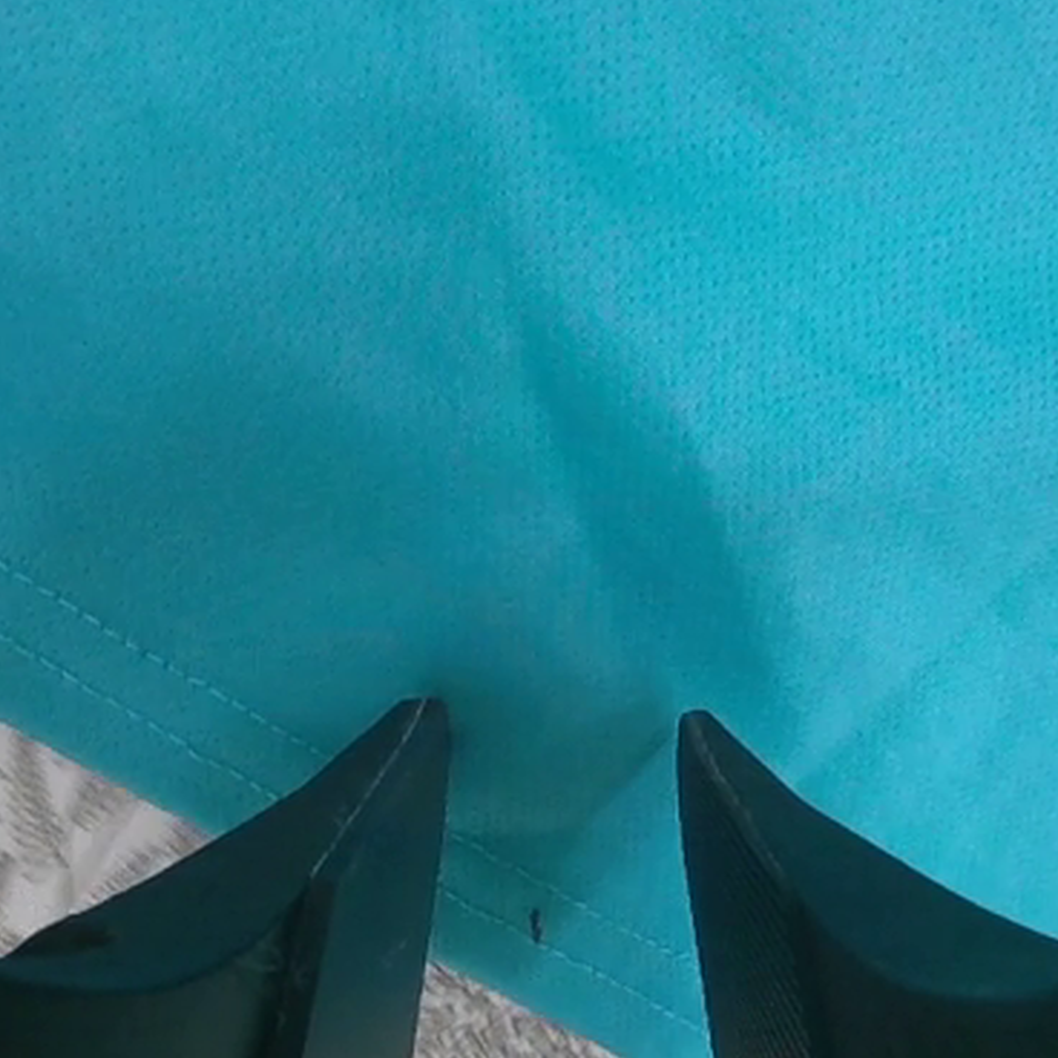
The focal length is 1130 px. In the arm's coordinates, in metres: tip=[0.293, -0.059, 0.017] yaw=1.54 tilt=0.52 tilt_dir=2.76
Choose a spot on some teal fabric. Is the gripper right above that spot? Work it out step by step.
Teal fabric: at (915, 334)
Going straight down, the gripper lands at: (546, 710)
Gap right in the image ≈ 0.046 m
Gap up in the image ≈ 0.049 m
Image right, in the arm's axes = (cos(yaw), sin(yaw)) = (cos(1.54), sin(1.54)) = (0.031, 1.000)
Image up, in the arm's axes = (-sin(yaw), cos(yaw)) = (-1.000, 0.031)
Move = gap right × image right + gap up × image up = 0.046 × (0.031, 1.000) + 0.049 × (-1.000, 0.031) = (-0.048, 0.048) m
Target = tip + move = (0.293, -0.059) + (-0.048, 0.048) = (0.245, -0.011) m
Length of the move = √((-0.048)² + 0.048²) = 0.068 m
Lined up (within 0.02 m)? 0.068 ≥ 0.02, so no
